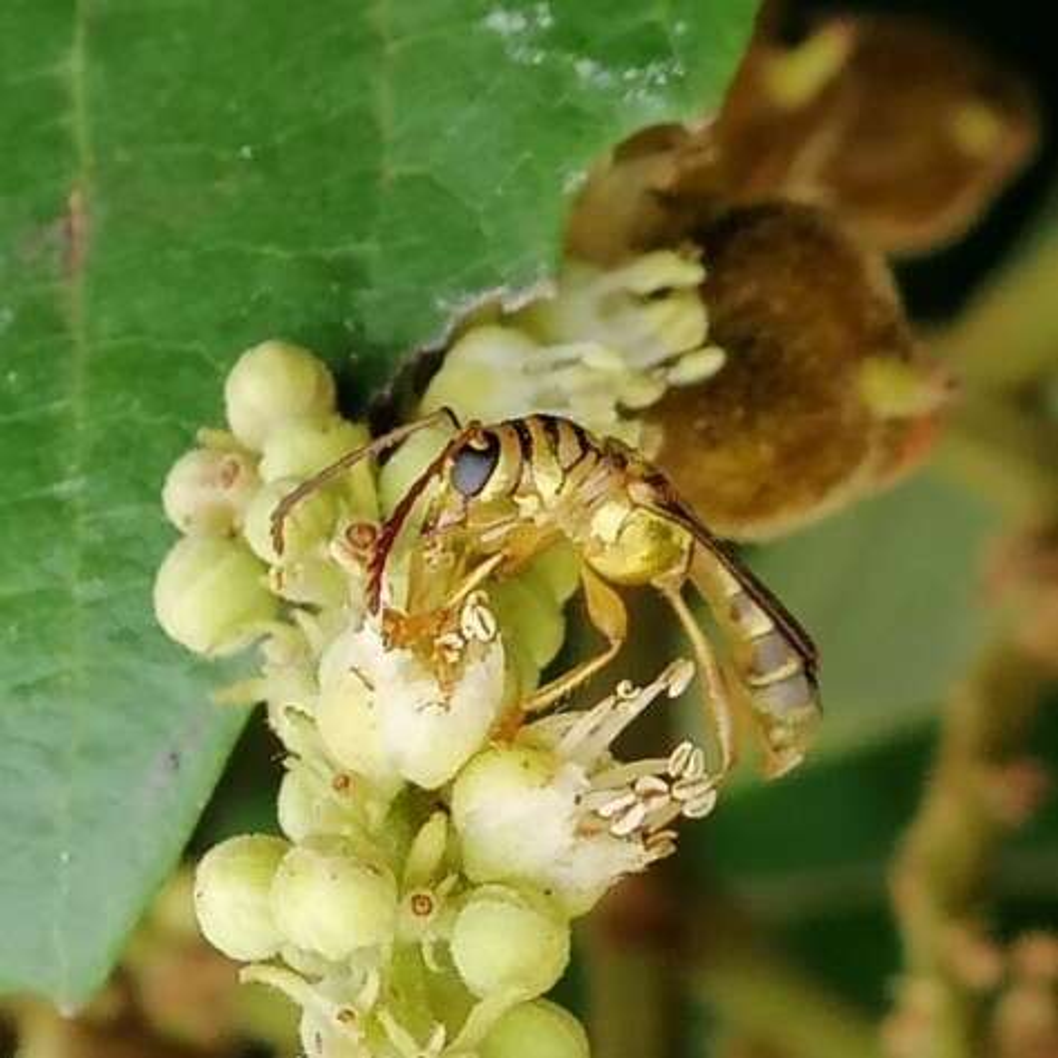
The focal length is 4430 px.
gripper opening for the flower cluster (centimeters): 1.2
